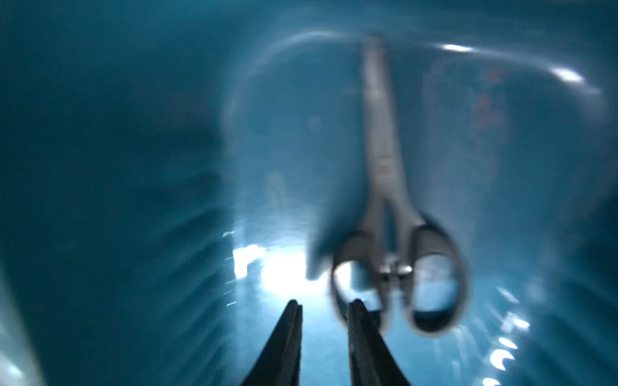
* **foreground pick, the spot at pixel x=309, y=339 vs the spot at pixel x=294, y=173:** spot at pixel x=294, y=173
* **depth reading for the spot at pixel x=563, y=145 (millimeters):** 75
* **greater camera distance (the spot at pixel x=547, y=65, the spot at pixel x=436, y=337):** spot at pixel x=436, y=337
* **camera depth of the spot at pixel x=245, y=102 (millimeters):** 78
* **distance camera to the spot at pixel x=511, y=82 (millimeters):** 72
